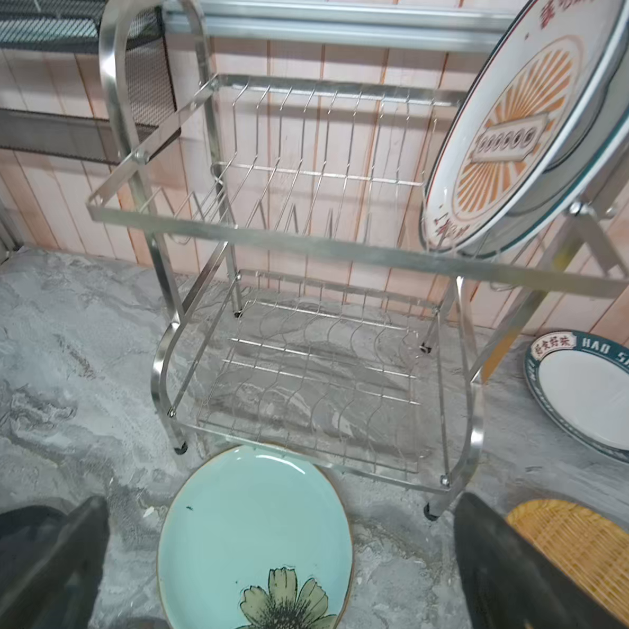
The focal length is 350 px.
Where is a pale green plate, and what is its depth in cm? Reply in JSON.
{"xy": [257, 550], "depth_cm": 38.1}
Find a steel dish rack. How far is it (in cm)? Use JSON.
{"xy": [316, 374], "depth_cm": 53.8}
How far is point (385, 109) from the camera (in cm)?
45.7
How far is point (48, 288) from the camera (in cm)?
66.8
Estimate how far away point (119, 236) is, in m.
0.70
